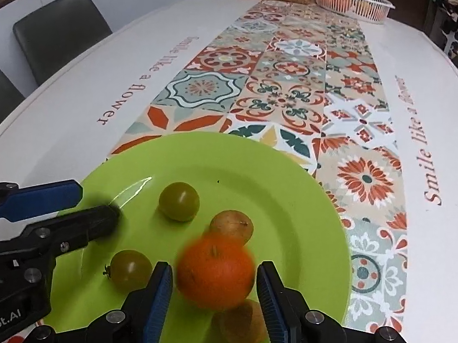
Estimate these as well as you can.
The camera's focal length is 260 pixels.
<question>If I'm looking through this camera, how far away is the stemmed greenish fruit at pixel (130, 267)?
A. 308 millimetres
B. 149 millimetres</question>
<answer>B</answer>
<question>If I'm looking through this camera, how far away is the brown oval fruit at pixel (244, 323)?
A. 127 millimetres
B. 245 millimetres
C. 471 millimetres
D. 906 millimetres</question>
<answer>A</answer>
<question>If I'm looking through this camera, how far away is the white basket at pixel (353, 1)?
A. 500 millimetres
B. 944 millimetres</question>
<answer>A</answer>
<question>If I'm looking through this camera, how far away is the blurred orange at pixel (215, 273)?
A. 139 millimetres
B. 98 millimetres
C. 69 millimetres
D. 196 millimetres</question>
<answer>B</answer>
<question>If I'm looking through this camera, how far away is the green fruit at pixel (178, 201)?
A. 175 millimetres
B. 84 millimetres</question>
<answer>A</answer>
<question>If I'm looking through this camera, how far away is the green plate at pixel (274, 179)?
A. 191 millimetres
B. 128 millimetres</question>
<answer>A</answer>
